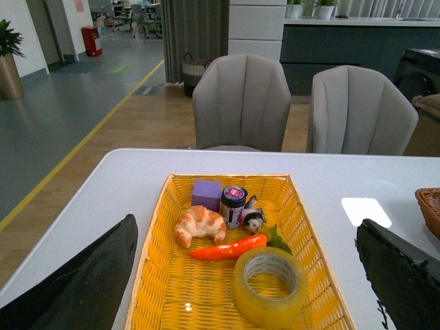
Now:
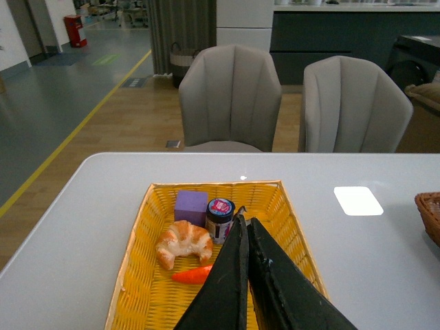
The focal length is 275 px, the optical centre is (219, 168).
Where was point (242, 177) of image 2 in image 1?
[253, 172]
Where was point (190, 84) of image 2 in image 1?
[203, 90]
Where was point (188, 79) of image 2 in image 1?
[201, 85]
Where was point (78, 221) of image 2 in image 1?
[101, 207]
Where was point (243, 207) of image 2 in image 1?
[254, 197]
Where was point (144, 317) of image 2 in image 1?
[165, 286]
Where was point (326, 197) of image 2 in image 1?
[332, 193]
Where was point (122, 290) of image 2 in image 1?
[146, 258]
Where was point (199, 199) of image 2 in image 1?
[214, 187]
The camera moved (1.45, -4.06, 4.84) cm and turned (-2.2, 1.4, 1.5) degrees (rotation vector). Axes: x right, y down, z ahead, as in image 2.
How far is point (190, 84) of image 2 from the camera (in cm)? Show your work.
Match in image 1: (203, 90)
Lens distortion: small
Without the rotation = (203, 90) rotated by (2.2, -1.4, -1.5) degrees = (194, 79)
Shift in y = 79 - 84 = -5 px, too small to triangulate
Estimated depth ≈ 110.9 cm
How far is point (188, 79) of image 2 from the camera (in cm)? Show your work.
Match in image 1: (201, 85)
Lens distortion: small
Without the rotation = (201, 85) rotated by (2.2, -1.4, -1.5) degrees = (192, 74)
Shift in y = 74 - 79 = -5 px, too small to triangulate
Estimated depth ≈ 109.9 cm
